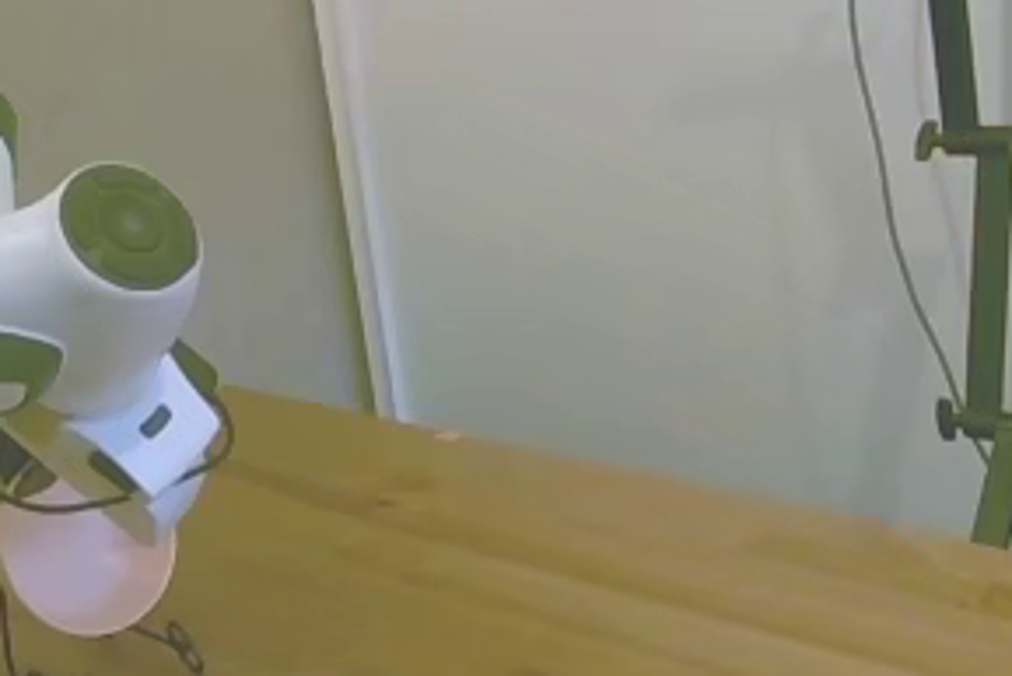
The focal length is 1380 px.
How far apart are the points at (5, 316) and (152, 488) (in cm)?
15.8
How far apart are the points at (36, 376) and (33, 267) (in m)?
0.058
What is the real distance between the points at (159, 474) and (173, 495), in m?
0.034
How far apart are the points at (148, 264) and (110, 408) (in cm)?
12.5
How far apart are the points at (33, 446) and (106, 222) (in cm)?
23.8
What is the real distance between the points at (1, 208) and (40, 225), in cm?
5.8
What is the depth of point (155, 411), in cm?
75.8
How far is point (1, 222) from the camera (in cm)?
63.2
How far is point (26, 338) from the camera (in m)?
0.640
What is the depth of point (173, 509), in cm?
78.6
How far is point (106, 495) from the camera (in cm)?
80.2
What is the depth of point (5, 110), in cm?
70.9
